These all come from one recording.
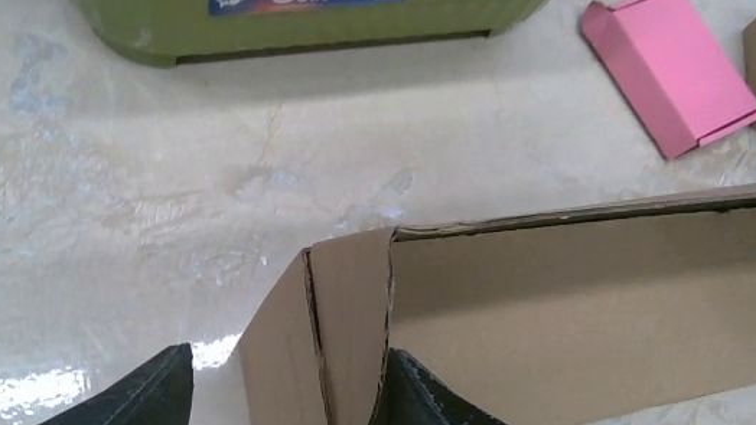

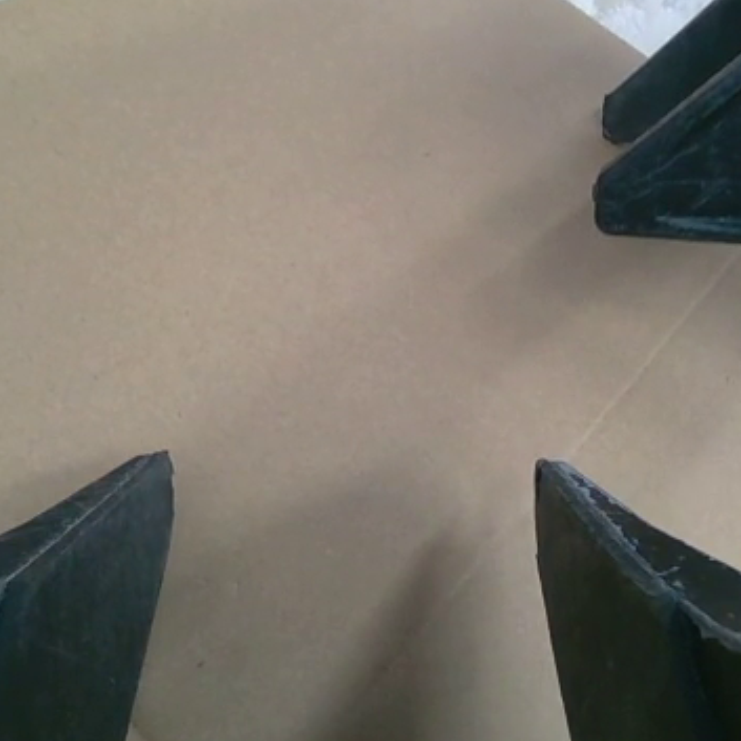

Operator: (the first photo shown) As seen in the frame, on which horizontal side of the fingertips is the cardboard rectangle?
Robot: right
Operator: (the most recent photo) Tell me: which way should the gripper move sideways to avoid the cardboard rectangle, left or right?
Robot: right
